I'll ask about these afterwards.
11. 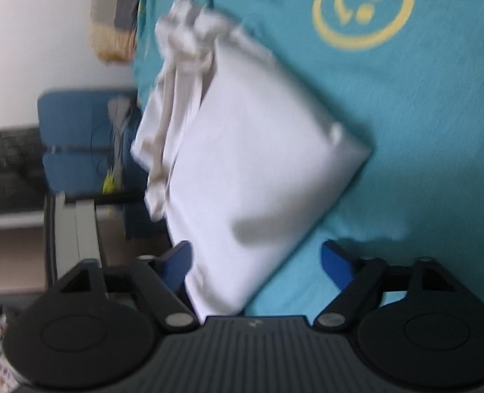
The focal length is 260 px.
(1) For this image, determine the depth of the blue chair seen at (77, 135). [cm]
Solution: 126.1
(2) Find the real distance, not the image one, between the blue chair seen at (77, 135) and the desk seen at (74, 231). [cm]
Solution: 79.0
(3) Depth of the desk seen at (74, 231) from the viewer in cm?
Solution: 75.5
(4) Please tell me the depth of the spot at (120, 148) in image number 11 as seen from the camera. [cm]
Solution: 107.3
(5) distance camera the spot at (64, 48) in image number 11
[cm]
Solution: 89.7
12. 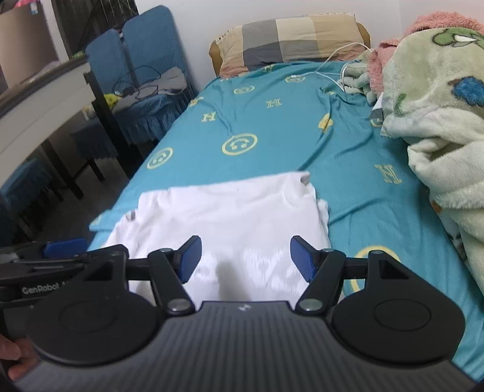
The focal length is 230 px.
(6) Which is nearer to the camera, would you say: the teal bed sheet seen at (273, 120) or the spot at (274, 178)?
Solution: spot at (274, 178)
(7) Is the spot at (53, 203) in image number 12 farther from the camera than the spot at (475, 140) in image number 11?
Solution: yes
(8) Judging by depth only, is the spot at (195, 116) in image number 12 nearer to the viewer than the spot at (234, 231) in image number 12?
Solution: no
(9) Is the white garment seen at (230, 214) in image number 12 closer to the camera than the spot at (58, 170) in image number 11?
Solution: yes
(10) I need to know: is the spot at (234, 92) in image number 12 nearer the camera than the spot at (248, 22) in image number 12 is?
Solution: yes
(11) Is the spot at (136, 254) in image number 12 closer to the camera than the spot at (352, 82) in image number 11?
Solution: no
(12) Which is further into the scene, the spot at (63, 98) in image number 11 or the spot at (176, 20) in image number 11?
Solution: spot at (63, 98) in image number 11
